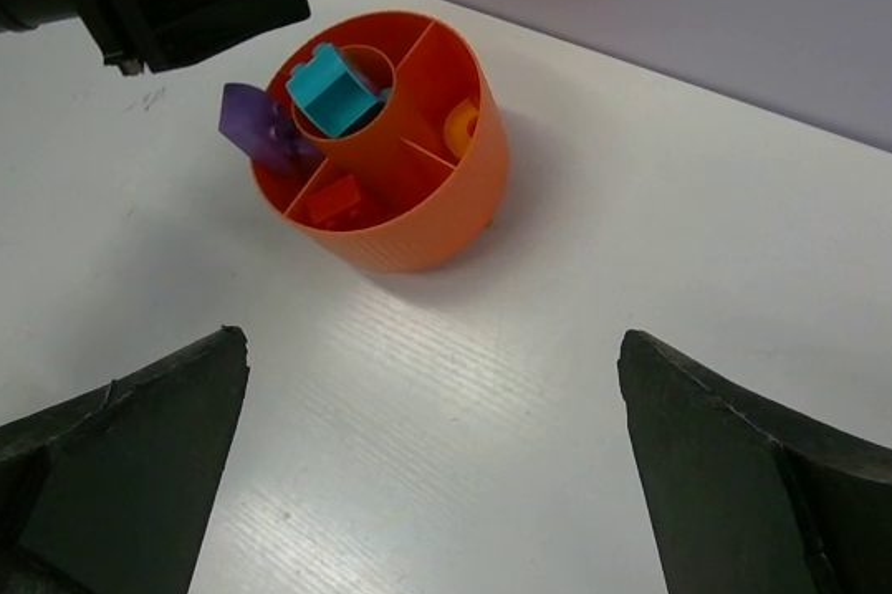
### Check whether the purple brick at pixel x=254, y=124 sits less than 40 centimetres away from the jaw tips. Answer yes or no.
Yes

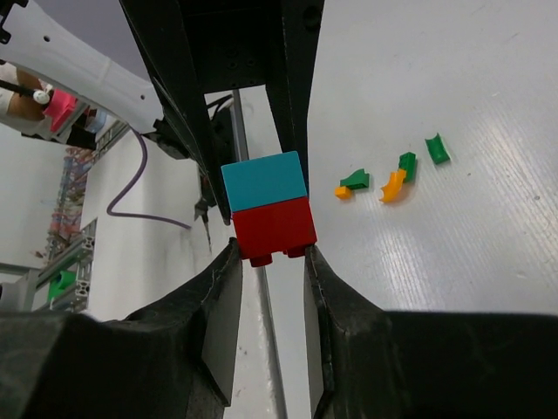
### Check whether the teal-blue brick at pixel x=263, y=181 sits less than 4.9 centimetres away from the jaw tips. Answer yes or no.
Yes

